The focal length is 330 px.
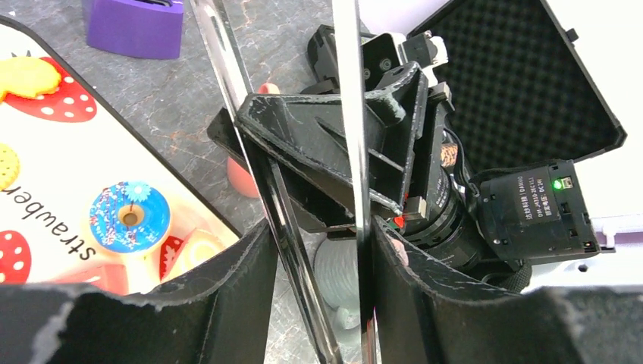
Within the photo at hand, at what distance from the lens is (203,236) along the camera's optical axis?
0.301 m

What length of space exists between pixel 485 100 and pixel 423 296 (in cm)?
56.8

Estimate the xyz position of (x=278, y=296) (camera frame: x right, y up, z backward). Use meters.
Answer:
(-0.053, -0.125, -0.359)

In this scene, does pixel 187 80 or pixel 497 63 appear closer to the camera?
pixel 187 80

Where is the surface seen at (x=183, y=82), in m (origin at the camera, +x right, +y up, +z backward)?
(-0.173, 0.121, -0.393)

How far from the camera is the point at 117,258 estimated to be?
287 millimetres

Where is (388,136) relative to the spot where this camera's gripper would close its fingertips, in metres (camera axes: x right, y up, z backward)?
(0.034, 0.043, -0.019)

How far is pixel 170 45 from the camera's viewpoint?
37.6cm

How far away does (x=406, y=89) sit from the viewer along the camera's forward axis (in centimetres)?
17.7

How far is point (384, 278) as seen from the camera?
10.2 centimetres

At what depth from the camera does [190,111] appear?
38.3 centimetres

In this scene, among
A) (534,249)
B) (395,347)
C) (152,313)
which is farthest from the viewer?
(534,249)

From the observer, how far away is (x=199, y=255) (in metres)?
0.293

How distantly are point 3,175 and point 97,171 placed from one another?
0.205ft

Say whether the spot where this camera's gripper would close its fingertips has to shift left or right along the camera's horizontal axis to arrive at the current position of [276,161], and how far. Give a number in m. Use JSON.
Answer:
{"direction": "left", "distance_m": 0.018}

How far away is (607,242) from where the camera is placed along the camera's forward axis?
20.6cm

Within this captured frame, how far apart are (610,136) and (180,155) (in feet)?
1.822

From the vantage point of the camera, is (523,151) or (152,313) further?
(523,151)

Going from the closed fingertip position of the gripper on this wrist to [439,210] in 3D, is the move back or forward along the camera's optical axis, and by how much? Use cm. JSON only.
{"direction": "forward", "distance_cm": 4.7}

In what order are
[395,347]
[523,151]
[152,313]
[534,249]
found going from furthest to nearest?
1. [523,151]
2. [534,249]
3. [395,347]
4. [152,313]

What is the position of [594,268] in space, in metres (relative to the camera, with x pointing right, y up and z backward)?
(0.181, -0.058, -0.219)

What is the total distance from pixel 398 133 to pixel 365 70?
0.099m

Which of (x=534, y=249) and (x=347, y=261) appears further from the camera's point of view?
(x=347, y=261)

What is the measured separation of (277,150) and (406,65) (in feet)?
0.355

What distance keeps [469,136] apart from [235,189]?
0.416 meters

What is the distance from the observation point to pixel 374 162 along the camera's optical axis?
151 millimetres

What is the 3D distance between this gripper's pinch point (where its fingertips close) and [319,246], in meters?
0.269
